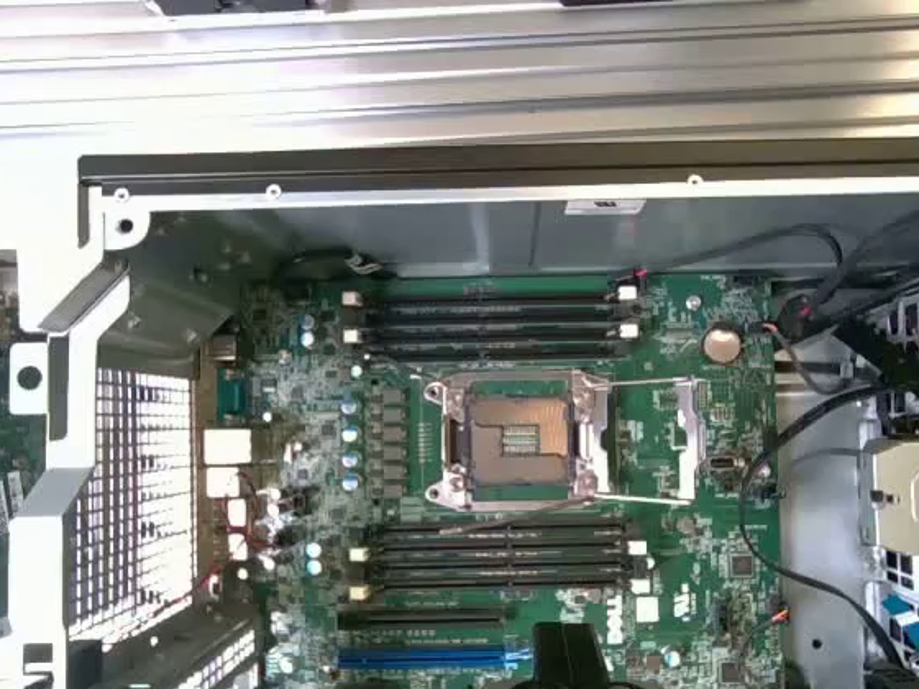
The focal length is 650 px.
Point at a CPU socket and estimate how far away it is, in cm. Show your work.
Location: (524, 450)
Opposite edges: (442, 441), (603, 441)
Apparent span = 603 − 442 = 161 px
Real span ≈ 8.7 cm
Depth = focal length × real span ÷ apparent span = 650 × 8.7 ÷ 161 = 35.1 cm
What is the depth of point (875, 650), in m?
0.366
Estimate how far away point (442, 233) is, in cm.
28.1
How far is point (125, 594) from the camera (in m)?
0.262
